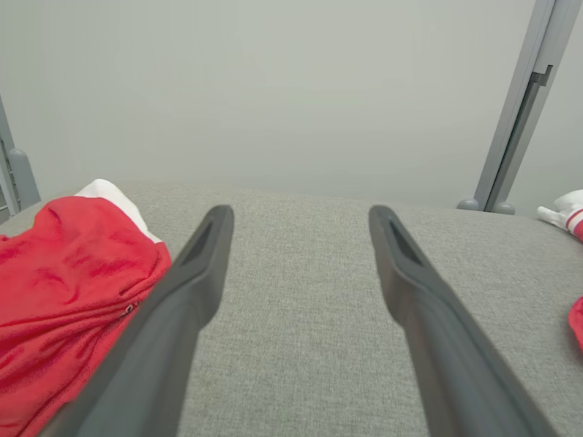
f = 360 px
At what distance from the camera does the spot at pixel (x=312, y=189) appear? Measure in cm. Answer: about 72 centimeters
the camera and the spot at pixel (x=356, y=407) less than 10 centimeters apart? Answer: no
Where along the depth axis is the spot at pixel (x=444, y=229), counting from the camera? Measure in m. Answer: about 0.36 meters
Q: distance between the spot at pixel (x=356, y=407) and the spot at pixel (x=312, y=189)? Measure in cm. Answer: about 55 centimeters
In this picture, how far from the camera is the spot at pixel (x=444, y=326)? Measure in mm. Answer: about 67 millimeters
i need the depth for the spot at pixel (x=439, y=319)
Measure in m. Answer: about 0.07 meters
